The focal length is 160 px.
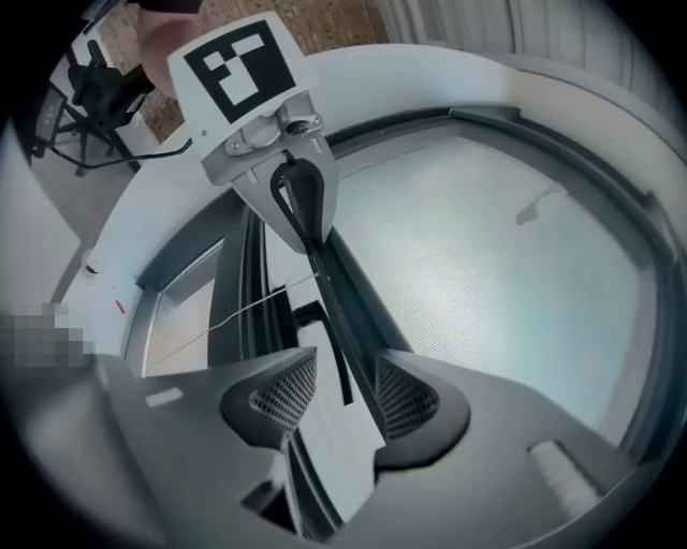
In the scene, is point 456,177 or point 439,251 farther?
point 456,177

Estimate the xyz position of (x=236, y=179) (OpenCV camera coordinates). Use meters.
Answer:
(-0.084, -0.068, 0.102)

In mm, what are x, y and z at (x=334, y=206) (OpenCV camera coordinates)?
(-12, -65, 164)

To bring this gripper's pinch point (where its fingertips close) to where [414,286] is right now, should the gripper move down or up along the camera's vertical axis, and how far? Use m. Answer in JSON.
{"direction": "up", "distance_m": 0.028}

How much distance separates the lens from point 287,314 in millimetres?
190

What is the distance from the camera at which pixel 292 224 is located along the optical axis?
14.8 cm

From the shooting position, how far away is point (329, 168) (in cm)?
14.1

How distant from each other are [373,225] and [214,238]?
1.649 ft

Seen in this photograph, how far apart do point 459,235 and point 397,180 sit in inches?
8.45

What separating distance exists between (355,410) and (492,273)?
24.2 centimetres

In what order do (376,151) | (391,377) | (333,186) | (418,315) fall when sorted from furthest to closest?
1. (376,151)
2. (418,315)
3. (333,186)
4. (391,377)

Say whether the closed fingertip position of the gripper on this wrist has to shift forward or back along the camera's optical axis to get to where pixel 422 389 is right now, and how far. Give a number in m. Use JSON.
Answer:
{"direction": "back", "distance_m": 0.044}

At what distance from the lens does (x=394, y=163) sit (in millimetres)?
416

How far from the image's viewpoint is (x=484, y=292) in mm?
172

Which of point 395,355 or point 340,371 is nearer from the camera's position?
point 395,355

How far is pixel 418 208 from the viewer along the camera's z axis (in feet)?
0.935

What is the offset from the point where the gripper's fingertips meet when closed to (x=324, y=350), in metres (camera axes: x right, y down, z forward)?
(-0.017, 0.042, 0.067)

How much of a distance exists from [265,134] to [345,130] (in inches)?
17.31

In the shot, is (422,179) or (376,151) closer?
(422,179)

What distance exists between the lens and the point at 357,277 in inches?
5.43

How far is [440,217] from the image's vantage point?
0.847ft

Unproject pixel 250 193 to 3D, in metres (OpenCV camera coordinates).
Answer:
(-0.077, -0.061, 0.114)

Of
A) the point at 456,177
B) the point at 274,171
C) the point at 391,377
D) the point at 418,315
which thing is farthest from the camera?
the point at 456,177

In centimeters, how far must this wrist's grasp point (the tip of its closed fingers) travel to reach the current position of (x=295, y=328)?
9.6

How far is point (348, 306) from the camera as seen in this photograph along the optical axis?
0.129m

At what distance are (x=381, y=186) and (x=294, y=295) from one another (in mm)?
316

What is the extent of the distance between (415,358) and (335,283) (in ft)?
0.282
